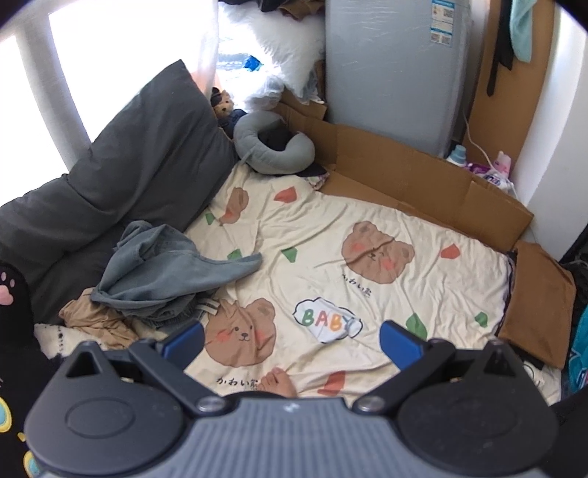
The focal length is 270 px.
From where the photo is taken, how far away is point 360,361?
1.982ft

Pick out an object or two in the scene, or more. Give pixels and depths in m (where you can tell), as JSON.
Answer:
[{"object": "cream bear-print sheet", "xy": [331, 228], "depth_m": 0.877}, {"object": "grey neck pillow", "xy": [272, 147], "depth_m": 0.933}, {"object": "folded brown garment", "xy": [537, 305]}, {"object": "grey appliance", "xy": [397, 74], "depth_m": 0.683}, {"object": "tan garment", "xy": [96, 324], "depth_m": 0.561}, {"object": "crumpled grey garment", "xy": [165, 272], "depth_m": 0.654}]

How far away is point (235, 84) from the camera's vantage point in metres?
0.92

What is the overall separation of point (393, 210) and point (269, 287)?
0.53 meters

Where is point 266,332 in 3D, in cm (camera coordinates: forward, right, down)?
(67.1, -6.9, 19.7)

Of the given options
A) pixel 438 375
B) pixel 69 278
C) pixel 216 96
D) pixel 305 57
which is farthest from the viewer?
pixel 216 96

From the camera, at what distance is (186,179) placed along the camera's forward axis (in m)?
0.81

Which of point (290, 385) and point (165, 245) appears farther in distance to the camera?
point (165, 245)

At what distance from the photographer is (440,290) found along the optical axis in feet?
2.35

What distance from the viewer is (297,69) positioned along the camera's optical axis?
78.3 cm

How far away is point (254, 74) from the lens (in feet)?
2.92

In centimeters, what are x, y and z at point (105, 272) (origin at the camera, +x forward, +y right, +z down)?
(58.7, -50.5, 4.2)

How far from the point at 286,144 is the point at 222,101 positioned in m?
0.31

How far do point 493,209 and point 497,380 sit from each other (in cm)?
90.4

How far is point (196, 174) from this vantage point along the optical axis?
0.83 m

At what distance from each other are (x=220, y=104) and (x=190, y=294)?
725 millimetres

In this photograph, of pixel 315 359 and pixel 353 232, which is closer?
pixel 315 359

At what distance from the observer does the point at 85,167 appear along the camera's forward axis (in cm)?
54.4
